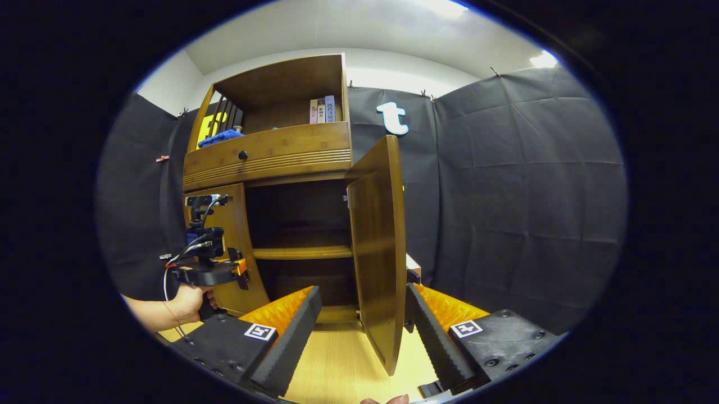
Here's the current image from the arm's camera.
**Is the spot at pixel <409, 247> or the spot at pixel <410, 266> the nearer one?**
That's the spot at pixel <410, 266>.

**How far is the spot at pixel <432, 99> beyond the spot at pixel <468, 146> as seen from the camera? [centimetres]**
My estimate is 19.8 cm.

**what is distance of the spot at pixel <435, 239> to the camera
[centimetres]**
That's 111.9 cm.

**distance camera the spot at pixel <377, 74>
[centimetres]**
Approximately 101.0 cm.

**What distance separates the spot at pixel <408, 199> from the camera? [centimetres]**
105.3 cm or so.

